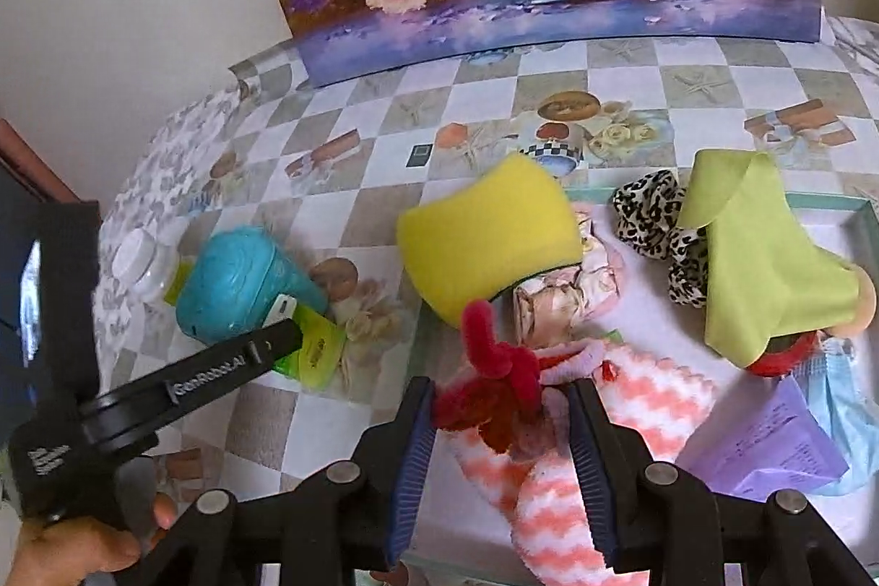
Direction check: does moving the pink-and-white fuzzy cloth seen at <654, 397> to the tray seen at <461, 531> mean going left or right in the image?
Left.
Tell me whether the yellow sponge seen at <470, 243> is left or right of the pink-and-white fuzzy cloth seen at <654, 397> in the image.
Left.
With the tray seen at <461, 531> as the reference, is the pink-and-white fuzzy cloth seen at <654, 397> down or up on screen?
Up.
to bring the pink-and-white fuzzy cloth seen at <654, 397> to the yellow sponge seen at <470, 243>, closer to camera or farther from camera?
Farther.
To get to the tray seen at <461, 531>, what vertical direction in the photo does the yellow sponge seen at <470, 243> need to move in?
Down.
